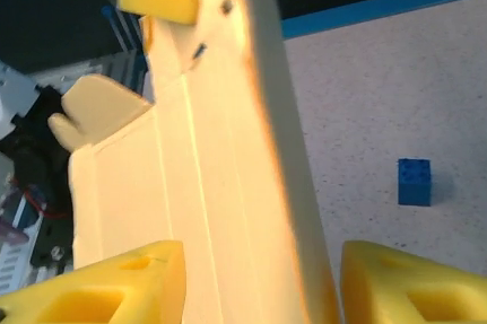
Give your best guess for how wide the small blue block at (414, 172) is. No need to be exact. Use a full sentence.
The breadth of the small blue block at (414, 172) is about 3 cm.
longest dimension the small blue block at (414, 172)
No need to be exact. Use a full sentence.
The longest side of the small blue block at (414, 172) is approximately 5 cm.
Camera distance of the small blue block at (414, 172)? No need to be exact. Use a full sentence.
The small blue block at (414, 172) has a depth from the camera of 44 cm.
